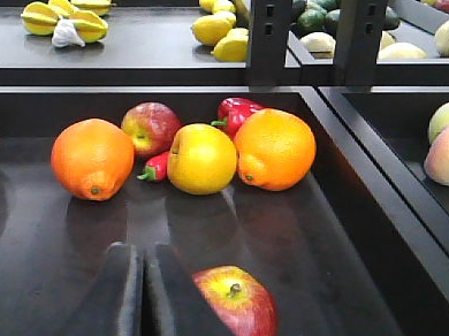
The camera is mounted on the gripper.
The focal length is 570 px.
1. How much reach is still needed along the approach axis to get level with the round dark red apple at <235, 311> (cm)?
The fingertips would draw level with the round dark red apple at <235, 311> after a forward move of 22.6 cm.
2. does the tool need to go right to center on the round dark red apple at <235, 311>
Yes.
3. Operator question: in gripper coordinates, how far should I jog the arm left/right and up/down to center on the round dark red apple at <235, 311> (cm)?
In the end effector's frame, pointing the fingers straight at the round dark red apple at <235, 311> calls for a shift of 6.4 cm to the right and 18.1 cm down.
